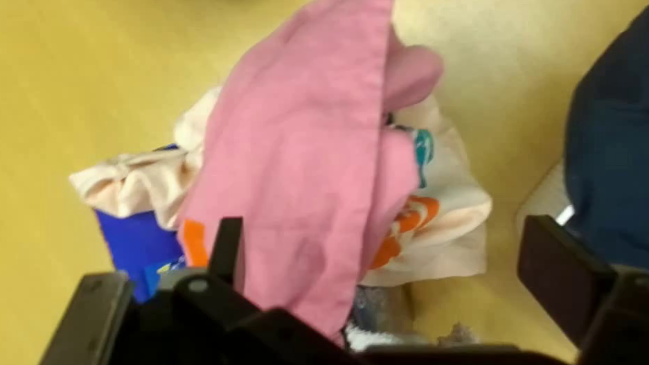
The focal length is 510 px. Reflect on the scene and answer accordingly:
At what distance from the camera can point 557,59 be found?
0.50 m

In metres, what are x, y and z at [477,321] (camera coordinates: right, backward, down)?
(0.159, -0.541, 0.145)

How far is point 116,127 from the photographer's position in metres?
0.62

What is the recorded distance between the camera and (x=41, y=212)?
665 mm

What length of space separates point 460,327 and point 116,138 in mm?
460

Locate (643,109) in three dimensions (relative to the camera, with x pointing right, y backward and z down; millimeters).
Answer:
(200, -331, -46)

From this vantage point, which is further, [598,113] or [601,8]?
[601,8]

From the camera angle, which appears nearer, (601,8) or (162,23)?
(601,8)

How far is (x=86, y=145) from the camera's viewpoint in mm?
636

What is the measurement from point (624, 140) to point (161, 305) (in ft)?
1.07

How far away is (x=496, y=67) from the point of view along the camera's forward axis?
510 millimetres

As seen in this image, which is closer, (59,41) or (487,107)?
(487,107)

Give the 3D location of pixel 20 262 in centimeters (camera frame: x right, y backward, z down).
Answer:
(-42.1, -68.2, 11.0)

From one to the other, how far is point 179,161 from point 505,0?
35.8 centimetres

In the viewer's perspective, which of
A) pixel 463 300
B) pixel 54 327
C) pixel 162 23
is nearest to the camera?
pixel 463 300

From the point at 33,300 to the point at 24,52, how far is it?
1.101ft

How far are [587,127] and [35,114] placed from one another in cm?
63.5

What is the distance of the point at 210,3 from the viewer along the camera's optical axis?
575 mm

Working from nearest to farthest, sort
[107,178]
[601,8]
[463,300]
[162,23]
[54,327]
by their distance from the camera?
[107,178], [601,8], [463,300], [162,23], [54,327]

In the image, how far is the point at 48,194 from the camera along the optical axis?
659mm

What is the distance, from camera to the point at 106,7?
0.61 metres

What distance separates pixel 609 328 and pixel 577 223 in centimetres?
29.8

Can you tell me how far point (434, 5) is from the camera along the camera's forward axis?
20.34 inches
